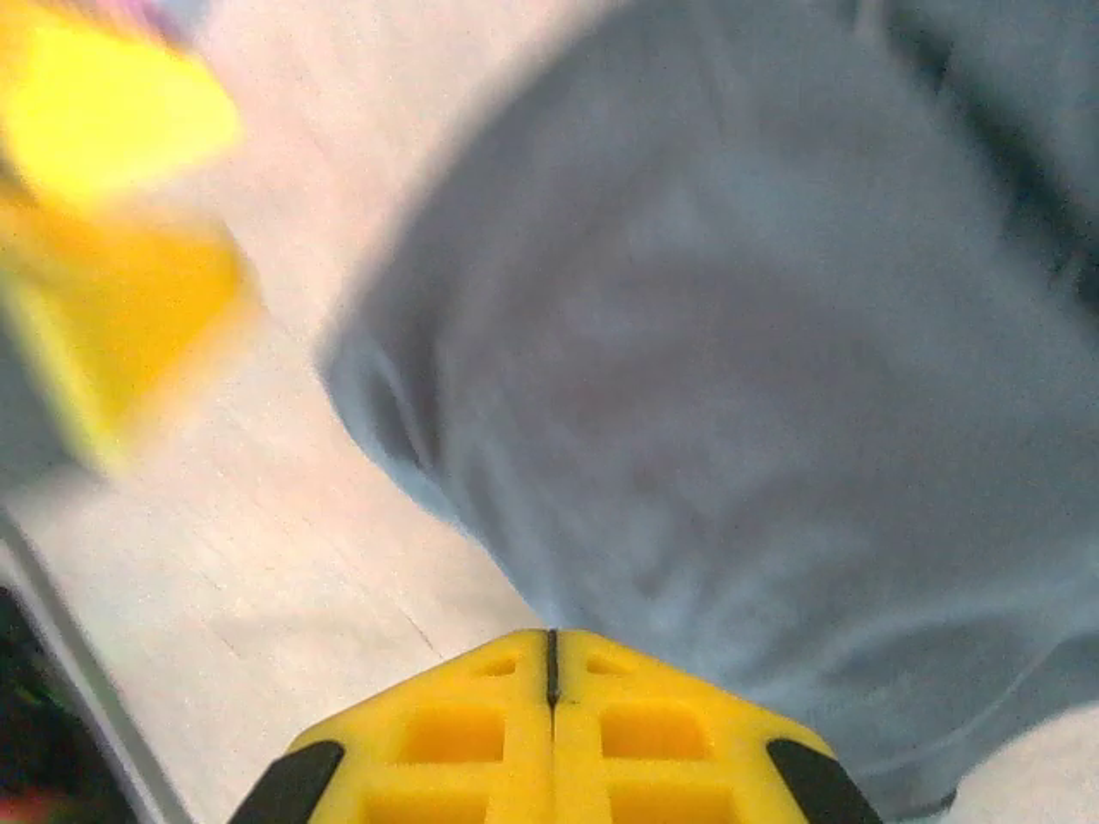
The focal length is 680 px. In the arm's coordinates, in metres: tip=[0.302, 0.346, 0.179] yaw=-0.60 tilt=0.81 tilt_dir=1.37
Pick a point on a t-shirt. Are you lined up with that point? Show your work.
T-shirt: at (756, 395)
Going straight down, the gripper lands at: (700, 631)
Gap right in the picture ~ 0.022 m
Gap up in the picture ~ 0.065 m
Picture right, in the arm's axes = (cos(yaw), sin(yaw)) = (cos(-0.60), sin(-0.60)) = (0.825, -0.565)
Picture up, in the arm's axes = (-sin(yaw), cos(yaw)) = (0.565, 0.825)
Move = gap right * picture right + gap up * picture up = 0.022 * (0.825, -0.565) + 0.065 * (0.565, 0.825) = (0.055, 0.041) m
Target = tip + move = (0.302, 0.346) + (0.055, 0.041) = (0.357, 0.387) m
Distance to move = sqrt(0.055**2 + 0.041**2) = 0.069 m
Lined up (within 0.02 m)? 0.069 >= 0.02, so no
